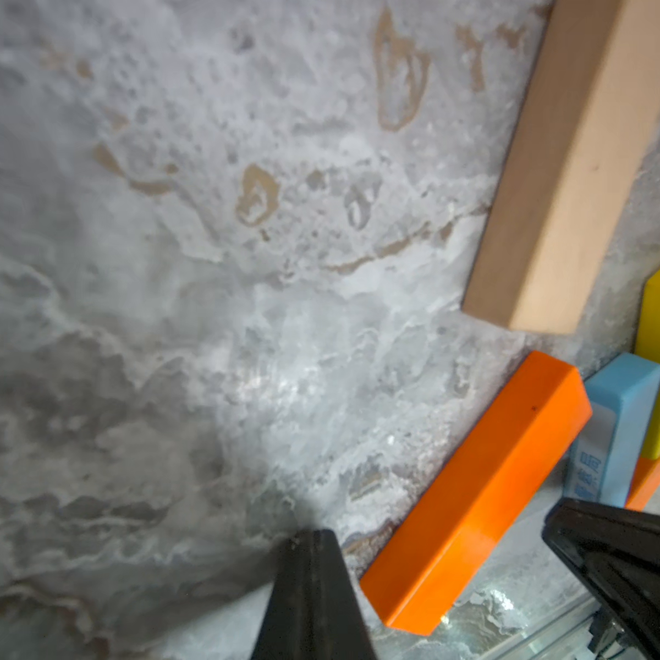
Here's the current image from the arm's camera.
i need the depth for the orange block near column 491, row 477
Measure in millimetres. Roughly is fine.
approx. 107 millimeters
Longest visible extent of the orange block near column 491, row 477 (millimetres)? Roughly is fine.
approx. 89 millimeters
the depth at the light blue block near column 623, row 386 (millimetres)? Roughly is fine.
approx. 137 millimeters
